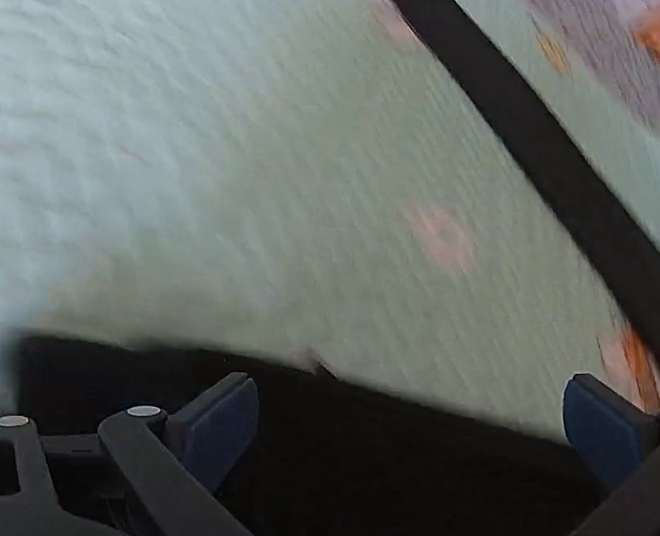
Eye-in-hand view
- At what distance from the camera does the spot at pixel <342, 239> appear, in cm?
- approx. 31.9 centimeters
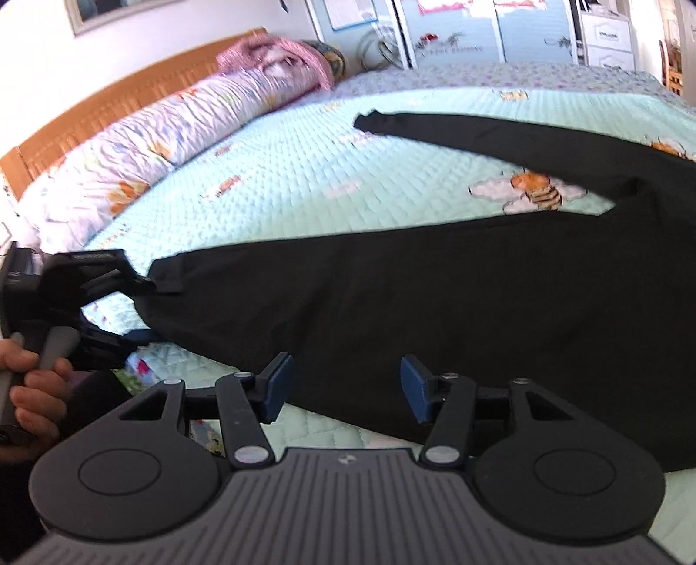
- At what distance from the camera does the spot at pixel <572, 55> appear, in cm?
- approx. 139.3 centimeters
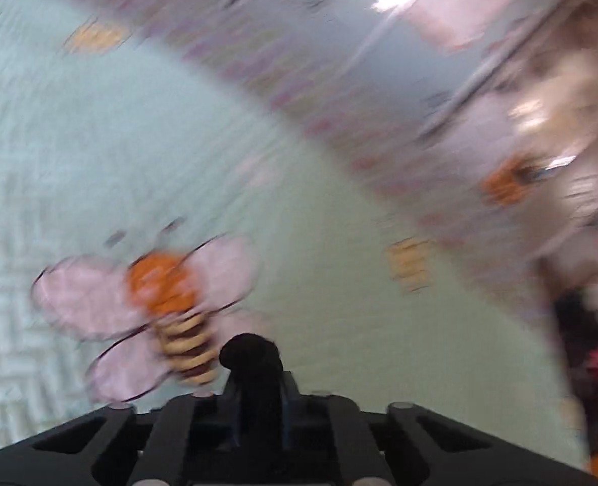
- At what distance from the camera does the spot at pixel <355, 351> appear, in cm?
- approx. 35.3 centimeters
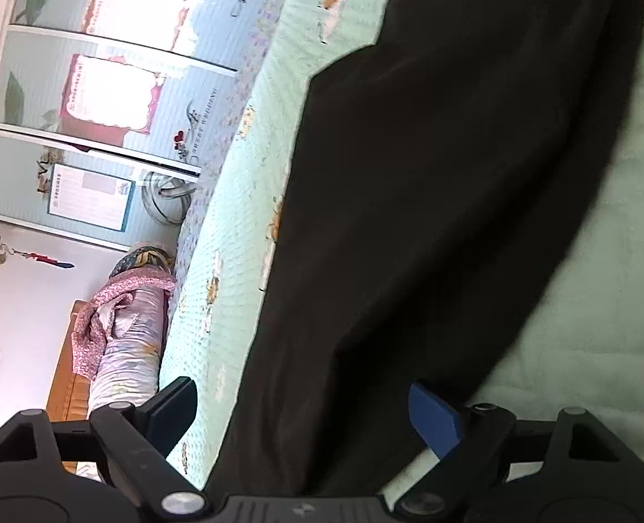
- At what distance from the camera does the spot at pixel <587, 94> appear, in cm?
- approx. 11.5 centimeters
